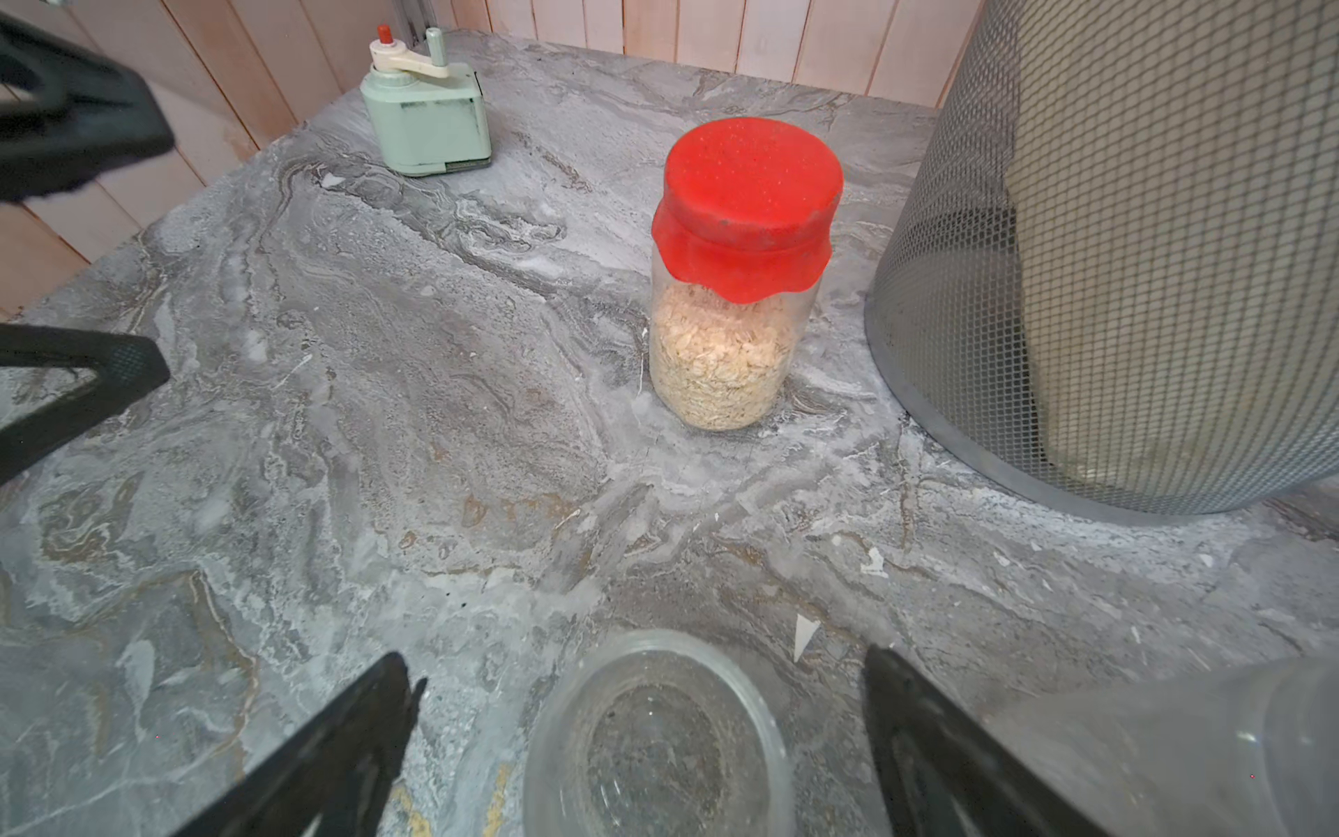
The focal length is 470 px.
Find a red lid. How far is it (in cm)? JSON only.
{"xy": [741, 224], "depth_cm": 15.8}
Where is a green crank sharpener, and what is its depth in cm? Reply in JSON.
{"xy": [420, 94], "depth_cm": 35.5}
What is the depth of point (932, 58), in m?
0.468
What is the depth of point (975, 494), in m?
0.242
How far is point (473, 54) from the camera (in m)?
0.545
